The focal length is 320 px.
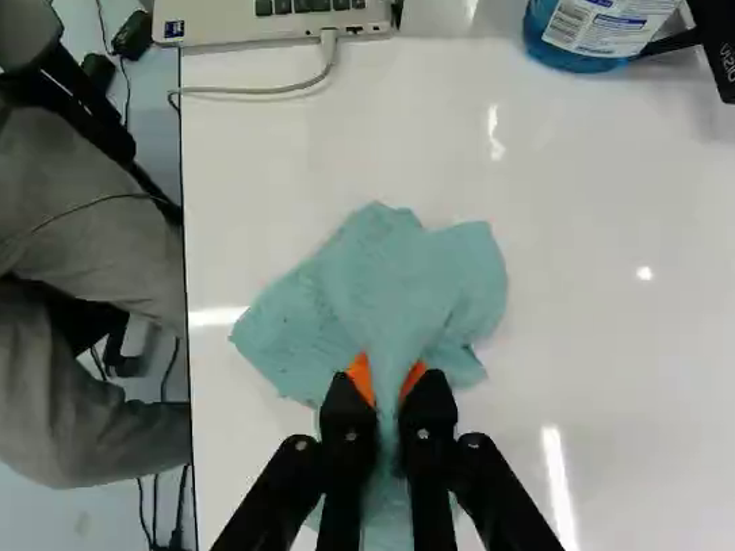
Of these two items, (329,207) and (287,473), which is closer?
(287,473)

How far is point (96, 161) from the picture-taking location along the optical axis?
1.735 ft

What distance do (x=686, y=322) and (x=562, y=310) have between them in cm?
10.7

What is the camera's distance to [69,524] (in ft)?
2.983

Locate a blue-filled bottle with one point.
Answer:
(607, 14)

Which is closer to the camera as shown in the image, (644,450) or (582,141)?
(644,450)

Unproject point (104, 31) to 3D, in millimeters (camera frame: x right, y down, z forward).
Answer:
(-981, -908, 1314)

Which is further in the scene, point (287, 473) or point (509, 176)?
point (509, 176)

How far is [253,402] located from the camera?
9.65 inches

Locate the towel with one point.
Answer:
(397,286)

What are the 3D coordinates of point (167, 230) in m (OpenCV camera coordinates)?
(-0.295, -0.064, 0.502)

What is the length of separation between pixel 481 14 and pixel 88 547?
1508 mm

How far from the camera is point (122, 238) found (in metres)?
0.478

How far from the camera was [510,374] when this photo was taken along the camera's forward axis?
0.243 m

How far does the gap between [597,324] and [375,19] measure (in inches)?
13.11

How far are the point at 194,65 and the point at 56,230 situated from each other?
12.94 inches

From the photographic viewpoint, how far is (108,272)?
479 millimetres

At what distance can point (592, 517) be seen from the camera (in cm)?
21.4

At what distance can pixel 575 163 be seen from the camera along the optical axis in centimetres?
28.7
